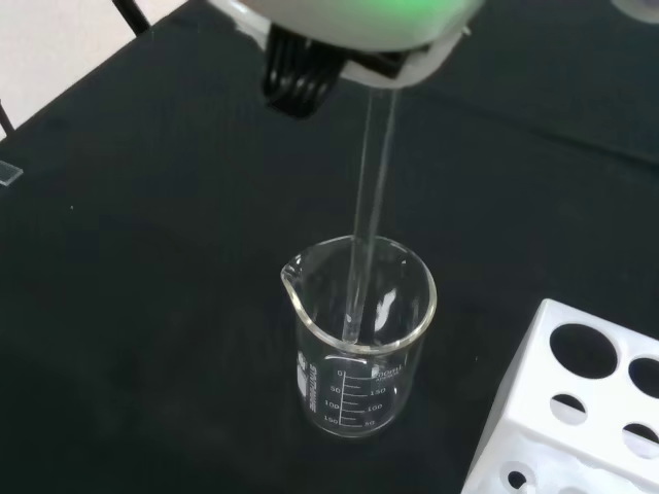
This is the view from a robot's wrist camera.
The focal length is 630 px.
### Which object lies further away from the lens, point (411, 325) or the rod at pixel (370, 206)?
the rod at pixel (370, 206)

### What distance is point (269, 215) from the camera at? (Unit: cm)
approximately 45.6 cm

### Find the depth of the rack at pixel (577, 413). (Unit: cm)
approximately 27.0 cm

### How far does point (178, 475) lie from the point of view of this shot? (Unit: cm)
approximately 33.0 cm

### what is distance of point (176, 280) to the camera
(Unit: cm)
approximately 41.5 cm

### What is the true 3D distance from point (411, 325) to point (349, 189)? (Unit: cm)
approximately 19.4 cm

